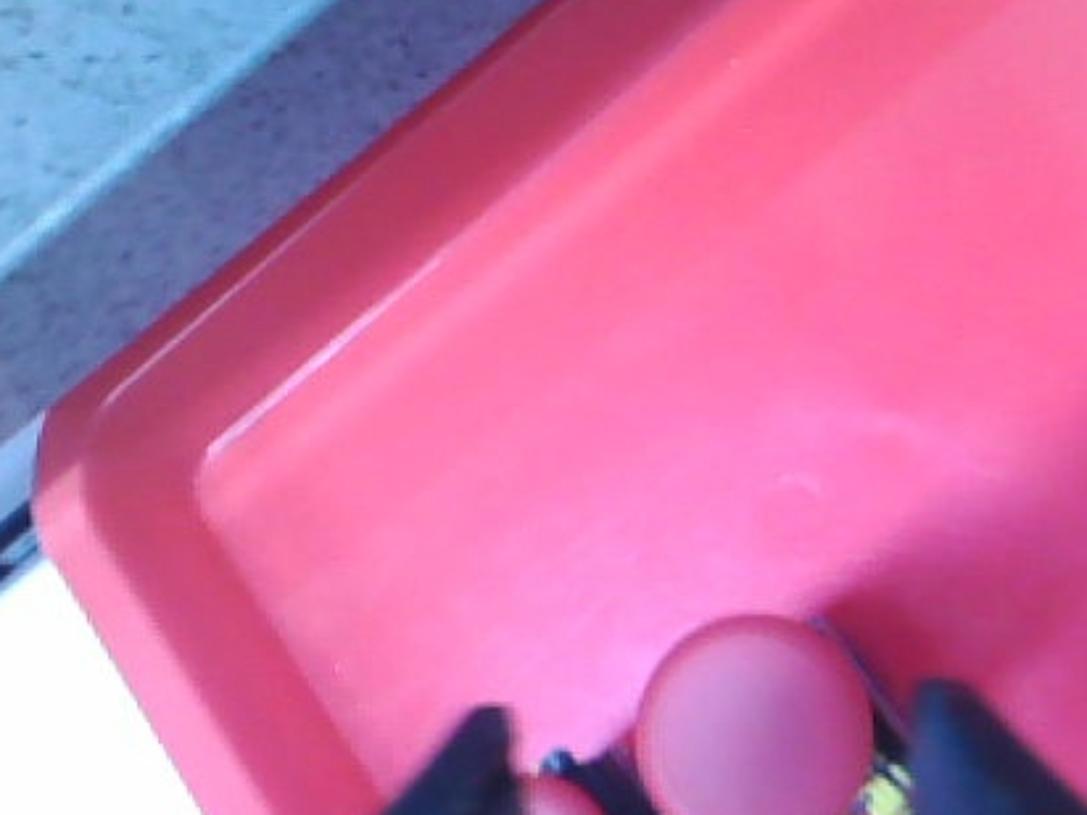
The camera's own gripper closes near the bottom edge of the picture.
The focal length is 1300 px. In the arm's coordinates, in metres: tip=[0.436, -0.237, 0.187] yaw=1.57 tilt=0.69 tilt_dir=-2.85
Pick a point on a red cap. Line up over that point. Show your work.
Red cap: pixel (753, 731)
Where the gripper would land: (864, 810)
Error right in the image ≈ -0.016 m
Error up in the image ≈ 0.012 m
Image right, in the arm's axes = (cos(yaw), sin(yaw)) = (cos(1.57), sin(1.57)) = (0.001, 1.000)
Image up, in the arm's axes = (-sin(yaw), cos(yaw)) = (-1.000, 0.001)
Move = error right × image right + error up × image up = -0.016 × (0.001, 1.000) + 0.012 × (-1.000, 0.001) = (-0.012, -0.016) m
Target = tip + move = (0.436, -0.237) + (-0.012, -0.016) = (0.424, -0.253) m
Distance to move = √((-0.012)² + (-0.016)²) = 0.02000 m
Lined up to begin with (within 0.02 m)? 0.02000 ≥ 0.02, so no
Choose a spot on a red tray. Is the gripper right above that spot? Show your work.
Red tray: pixel (1001, 257)
Where the gripper would land: (864, 810)
Error right in the image ≈ 0.028 m
Error up in the image ≈ 0.118 m
Image right, in the arm's axes = (cos(yaw), sin(yaw)) = (cos(1.57), sin(1.57)) = (0.001, 1.000)
Image up, in the arm's axes = (-sin(yaw), cos(yaw)) = (-1.000, 0.001)
Move = error right × image right + error up × image up = 0.028 × (0.001, 1.000) + 0.118 × (-1.000, 0.001) = (-0.118, 0.028) m
Target = tip + move = (0.436, -0.237) + (-0.118, 0.028) = (0.318, -0.209) m
Distance to move = √((-0.118)² + 0.028²) = 0.121 m
Lined up (within 0.02 m)? 0.121 ≥ 0.02, so no
